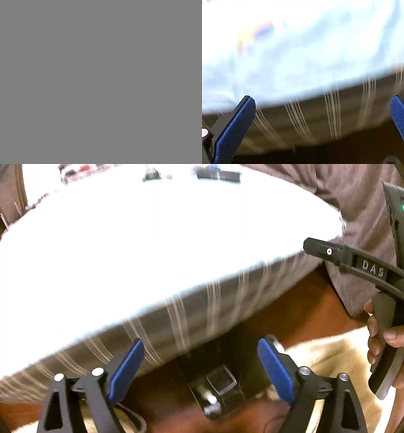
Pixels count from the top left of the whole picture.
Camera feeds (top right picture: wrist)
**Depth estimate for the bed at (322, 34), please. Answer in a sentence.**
The bed at (322, 34) appears at a camera distance of 15.4 centimetres.

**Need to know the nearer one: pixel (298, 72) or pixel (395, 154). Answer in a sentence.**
Weighing pixel (298, 72) against pixel (395, 154) for camera distance, the nearer is pixel (298, 72).

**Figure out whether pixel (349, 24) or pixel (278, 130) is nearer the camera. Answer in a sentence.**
Weighing pixel (278, 130) against pixel (349, 24) for camera distance, the nearer is pixel (349, 24).

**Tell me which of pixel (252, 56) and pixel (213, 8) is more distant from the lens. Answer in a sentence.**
Of pixel (252, 56) and pixel (213, 8), the more distant from the viewpoint is pixel (213, 8).

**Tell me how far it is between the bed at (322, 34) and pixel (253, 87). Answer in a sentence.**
The bed at (322, 34) and pixel (253, 87) sit about 8.2 centimetres from each other.

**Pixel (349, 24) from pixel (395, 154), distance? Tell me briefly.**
As the crow flies, pixel (349, 24) to pixel (395, 154) is 50.1 centimetres.

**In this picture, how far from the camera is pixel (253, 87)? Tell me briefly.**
The camera's distance to pixel (253, 87) comes out to 15.9 centimetres.

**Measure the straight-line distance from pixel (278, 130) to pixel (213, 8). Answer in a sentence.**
A straight line from pixel (278, 130) to pixel (213, 8) would be 20.7 centimetres long.

